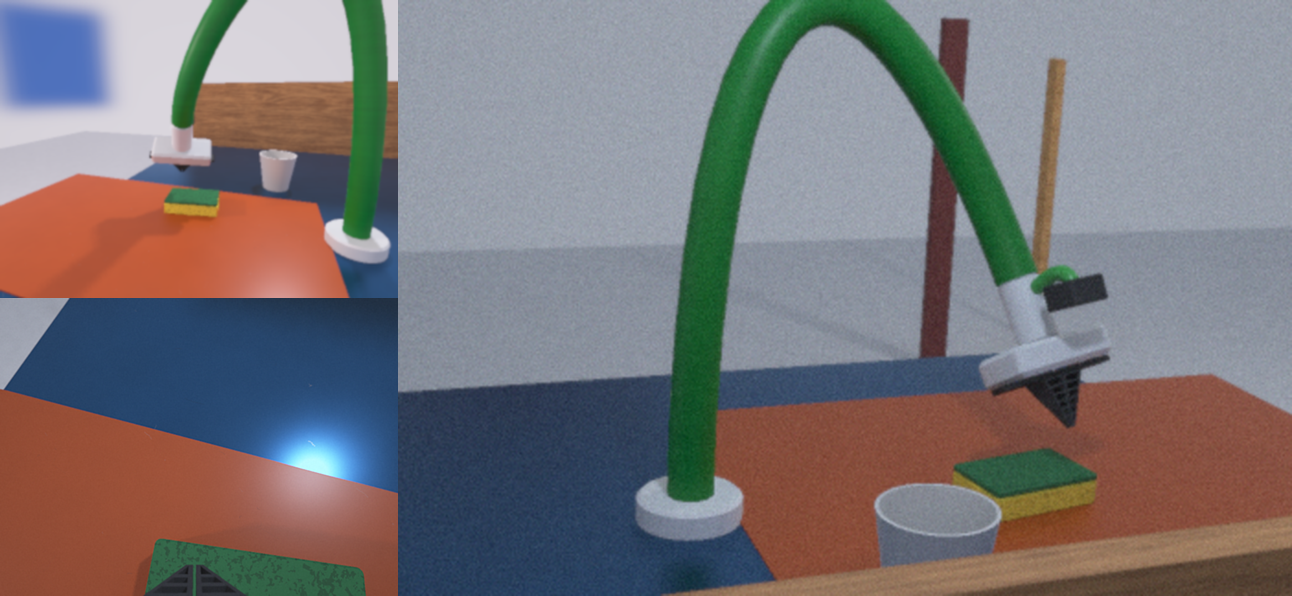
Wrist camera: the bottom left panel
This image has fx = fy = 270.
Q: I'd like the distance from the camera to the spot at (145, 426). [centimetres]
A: 21.3
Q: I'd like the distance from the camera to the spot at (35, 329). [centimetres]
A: 132.8
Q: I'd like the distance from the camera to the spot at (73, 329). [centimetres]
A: 26.1
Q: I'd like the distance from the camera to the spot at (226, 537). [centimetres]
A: 17.3
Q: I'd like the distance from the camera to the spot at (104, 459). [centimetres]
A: 20.0
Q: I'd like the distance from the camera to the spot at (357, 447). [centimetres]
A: 19.7
